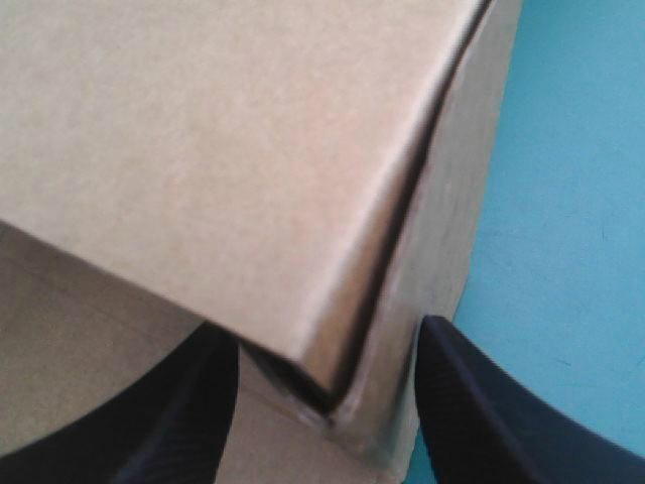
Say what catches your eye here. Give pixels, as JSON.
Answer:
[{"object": "box", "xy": [223, 151]}]

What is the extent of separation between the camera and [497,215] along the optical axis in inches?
10.18

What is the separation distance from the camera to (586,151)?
0.26 metres

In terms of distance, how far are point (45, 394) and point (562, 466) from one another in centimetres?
29.2

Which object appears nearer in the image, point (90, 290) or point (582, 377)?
point (582, 377)

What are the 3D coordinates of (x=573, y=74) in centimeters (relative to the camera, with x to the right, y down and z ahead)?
(13.9, -8.0, 27.8)

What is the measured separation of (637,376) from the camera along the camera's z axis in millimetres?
219

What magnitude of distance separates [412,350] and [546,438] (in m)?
0.05

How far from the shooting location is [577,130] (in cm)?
26.6

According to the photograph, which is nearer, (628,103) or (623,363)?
(623,363)

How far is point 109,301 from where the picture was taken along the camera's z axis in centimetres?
29.1

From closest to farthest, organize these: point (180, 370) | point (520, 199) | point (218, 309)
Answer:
1. point (218, 309)
2. point (180, 370)
3. point (520, 199)

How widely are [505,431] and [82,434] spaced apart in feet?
0.20

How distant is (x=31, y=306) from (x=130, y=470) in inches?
11.23

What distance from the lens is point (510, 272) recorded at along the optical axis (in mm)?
246

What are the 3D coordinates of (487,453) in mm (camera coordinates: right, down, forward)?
(25, 36, 77)

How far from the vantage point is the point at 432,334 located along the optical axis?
108mm

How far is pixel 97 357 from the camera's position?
11.05 inches
